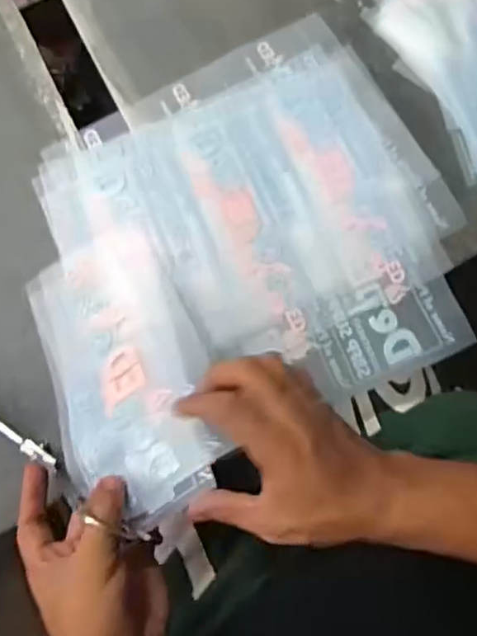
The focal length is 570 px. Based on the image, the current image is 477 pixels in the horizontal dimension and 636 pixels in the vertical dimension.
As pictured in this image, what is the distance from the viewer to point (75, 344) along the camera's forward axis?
0.540m

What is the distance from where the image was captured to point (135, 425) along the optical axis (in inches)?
19.15

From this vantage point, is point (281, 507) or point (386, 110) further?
point (386, 110)

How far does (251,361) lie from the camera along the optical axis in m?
0.424

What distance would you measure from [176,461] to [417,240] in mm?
286

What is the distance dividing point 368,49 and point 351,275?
0.254m

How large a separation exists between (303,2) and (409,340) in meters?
0.411

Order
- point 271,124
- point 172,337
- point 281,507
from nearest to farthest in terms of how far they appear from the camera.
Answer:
point 281,507, point 172,337, point 271,124

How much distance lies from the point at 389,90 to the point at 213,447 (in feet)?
1.279

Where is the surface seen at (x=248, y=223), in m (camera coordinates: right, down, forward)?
(0.011, -0.094, 0.558)

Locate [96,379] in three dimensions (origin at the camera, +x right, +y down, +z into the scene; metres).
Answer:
(-0.117, 0.046, 0.524)

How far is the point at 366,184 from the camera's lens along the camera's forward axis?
549mm

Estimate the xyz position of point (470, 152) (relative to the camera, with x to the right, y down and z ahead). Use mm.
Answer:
(231, -163, 529)

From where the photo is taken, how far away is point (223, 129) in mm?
577

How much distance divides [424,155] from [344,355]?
21.6 cm

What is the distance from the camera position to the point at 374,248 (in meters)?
0.538

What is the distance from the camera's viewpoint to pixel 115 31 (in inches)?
24.35

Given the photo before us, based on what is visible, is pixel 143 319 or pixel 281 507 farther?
pixel 143 319

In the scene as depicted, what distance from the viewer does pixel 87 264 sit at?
1.864 feet

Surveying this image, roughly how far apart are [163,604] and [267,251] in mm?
285

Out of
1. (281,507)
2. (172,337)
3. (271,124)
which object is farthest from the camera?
(271,124)

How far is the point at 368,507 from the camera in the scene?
394 millimetres
